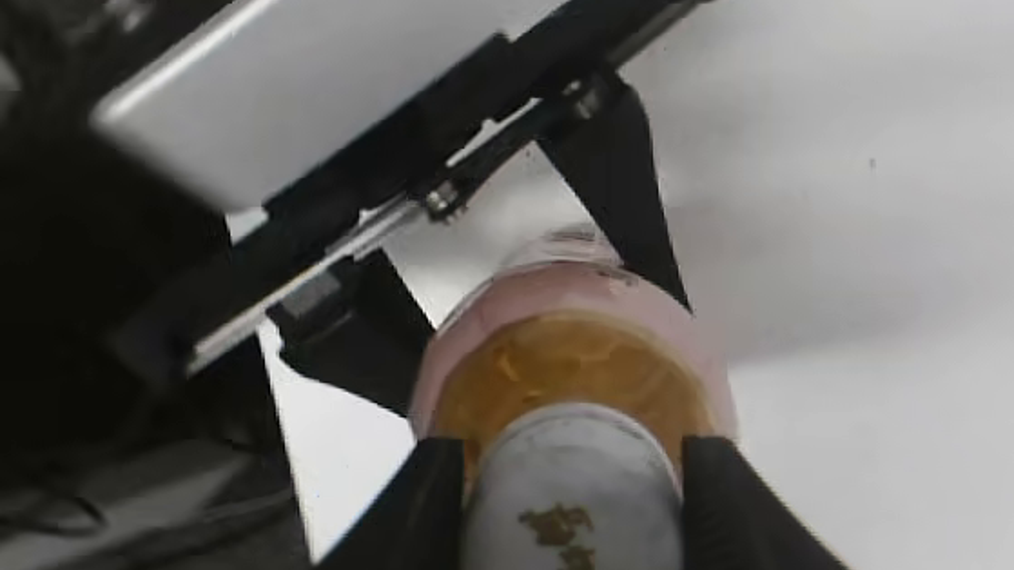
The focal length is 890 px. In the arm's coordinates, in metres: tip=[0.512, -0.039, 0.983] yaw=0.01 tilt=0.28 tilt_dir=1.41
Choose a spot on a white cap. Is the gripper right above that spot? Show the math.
White cap: pixel (572, 540)
Going straight down, the gripper lands at: (576, 505)
Gap right in the picture ≈ -0.002 m
Gap up in the picture ≈ 0.000 m
Picture right, in the arm's axes = (cos(yaw), sin(yaw)) = (cos(0.01), sin(0.01)) = (1.000, 0.010)
Picture up, in the arm's axes = (-sin(yaw), cos(yaw)) = (-0.010, 1.000)
Move = gap right × picture right + gap up × picture up = -0.002 × (1.000, 0.010) + 0.000 × (-0.010, 1.000) = (-0.002, 0.000) m
Goal = tip + move = (0.512, -0.039) + (-0.002, 0.000) = (0.510, -0.039) m
Distance to move = √((-0.002)² + 0.000²) = 0.002 m
Lined up (within 0.02 m)? 0.002 < 0.02, so yes
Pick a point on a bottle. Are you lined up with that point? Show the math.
Bottle: pixel (565, 362)
Going straight down, the gripper lands at: (576, 505)
Gap right in the picture ≈ 0.000 m
Gap up in the picture ≈ 0.014 m
Picture right, in the arm's axes = (cos(yaw), sin(yaw)) = (cos(0.01), sin(0.01)) = (1.000, 0.010)
Picture up, in the arm's axes = (-sin(yaw), cos(yaw)) = (-0.010, 1.000)
Move = gap right × picture right + gap up × picture up = 0.000 × (1.000, 0.010) + 0.014 × (-0.010, 1.000) = (0.000, 0.014) m
Goal = tip + move = (0.512, -0.039) + (0.000, 0.014) = (0.512, -0.025) m
Distance to move = √(0.000² + 0.014²) = 0.014 m
Lined up (within 0.02 m)? 0.014 < 0.02, so yes
